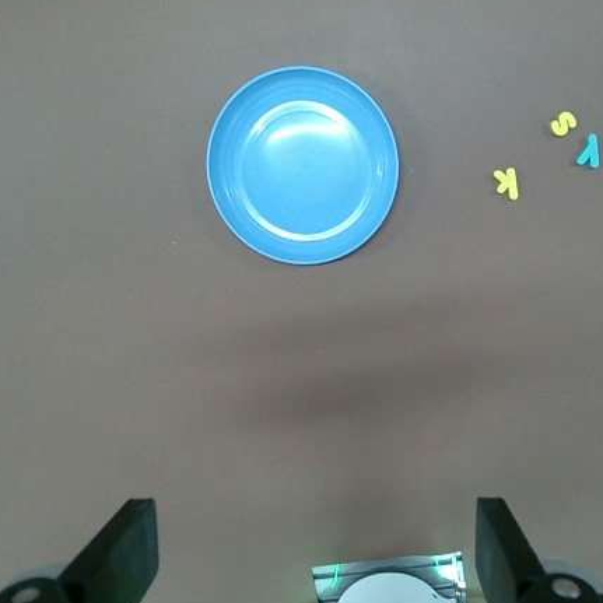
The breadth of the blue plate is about 20 centimetres.
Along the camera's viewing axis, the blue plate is 57 centimetres out.
